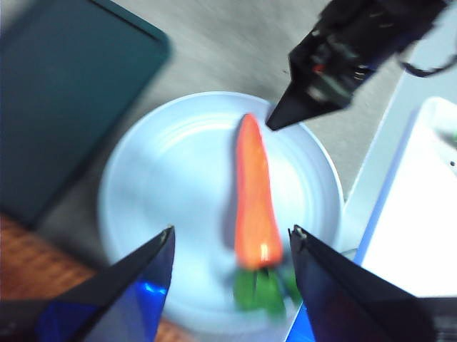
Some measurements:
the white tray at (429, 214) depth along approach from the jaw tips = 0.195 m
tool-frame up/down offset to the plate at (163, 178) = Down by 0.044 m
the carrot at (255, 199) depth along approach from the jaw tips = 0.151 m
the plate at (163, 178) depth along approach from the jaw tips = 0.176 m
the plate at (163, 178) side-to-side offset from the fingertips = Left by 0.068 m
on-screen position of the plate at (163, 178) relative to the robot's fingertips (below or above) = Above
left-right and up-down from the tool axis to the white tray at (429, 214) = Right by 0.208 m, then down by 0.093 m
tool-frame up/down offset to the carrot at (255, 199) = Down by 0.054 m
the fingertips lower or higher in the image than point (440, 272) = Higher
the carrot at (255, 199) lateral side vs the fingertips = Right
